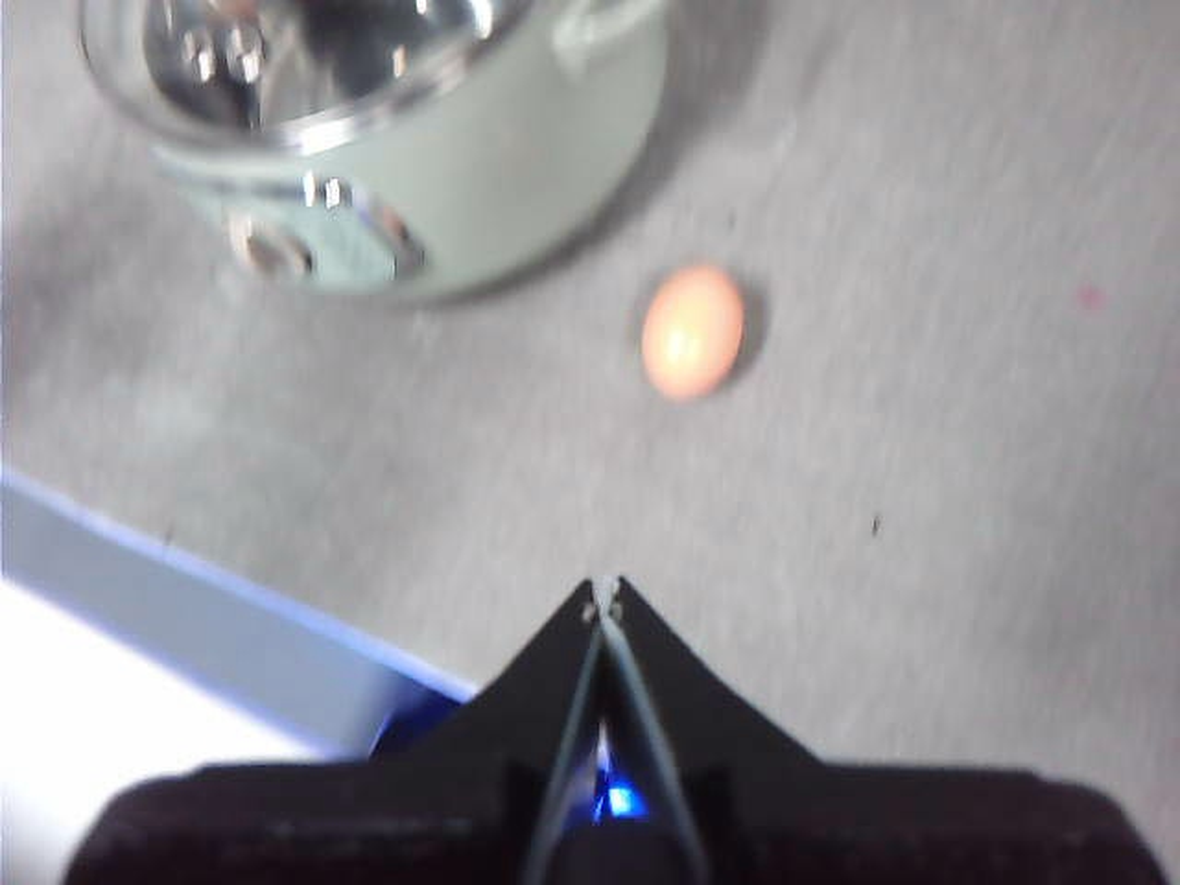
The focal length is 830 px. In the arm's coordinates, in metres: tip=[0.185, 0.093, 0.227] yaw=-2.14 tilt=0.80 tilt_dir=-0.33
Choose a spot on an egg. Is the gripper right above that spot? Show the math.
Egg: pixel (692, 332)
Where the gripper would land: (725, 716)
Error right in the image ≈ -0.003 m
Error up in the image ≈ 0.150 m
Image right, in the arm's axes = (cos(yaw), sin(yaw)) = (cos(-2.14), sin(-2.14)) = (-0.539, -0.842)
Image up, in the arm's axes = (-sin(yaw), cos(yaw)) = (0.842, -0.539)
Move = error right · image right + error up · image up = -0.003 · (-0.539, -0.842) + 0.150 · (0.842, -0.539) = (0.128, -0.078) m
New position = tip + move = (0.185, 0.093) + (0.128, -0.078) = (0.313, 0.015) m
Length of the move = √(0.128² + (-0.078)²) = 0.150 m
Lined up (within 0.02 m)? 0.150 ≥ 0.02, so no
